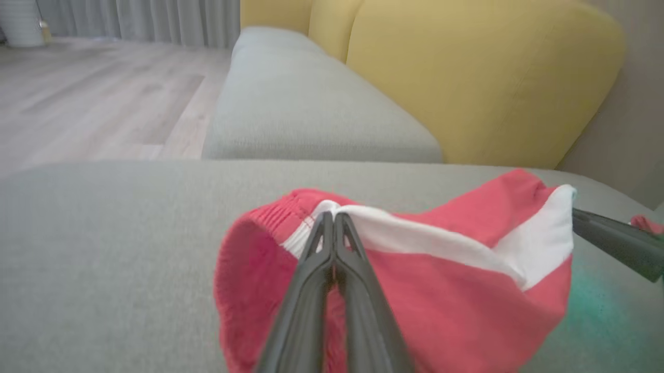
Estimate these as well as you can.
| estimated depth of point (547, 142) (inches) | 23.1 |
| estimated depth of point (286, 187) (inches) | 12.0 |
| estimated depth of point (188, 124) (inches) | 49.1 |
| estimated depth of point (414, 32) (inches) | 31.8 |
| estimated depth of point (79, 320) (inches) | 6.0 |
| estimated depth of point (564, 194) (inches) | 7.1 |
